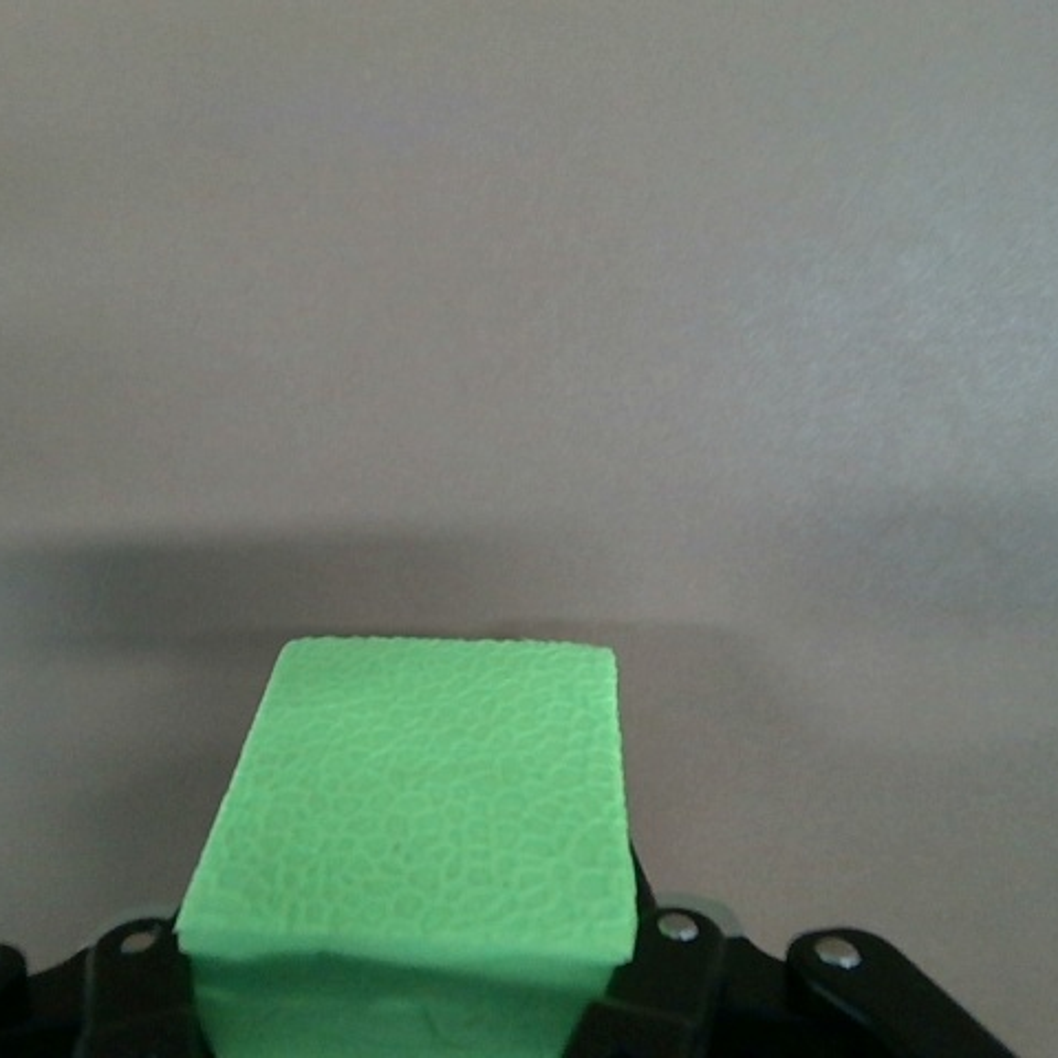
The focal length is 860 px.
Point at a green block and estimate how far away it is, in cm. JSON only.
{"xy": [413, 882], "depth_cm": 10.7}
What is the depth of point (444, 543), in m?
0.213
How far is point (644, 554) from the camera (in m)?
0.207
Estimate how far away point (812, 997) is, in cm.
10.1
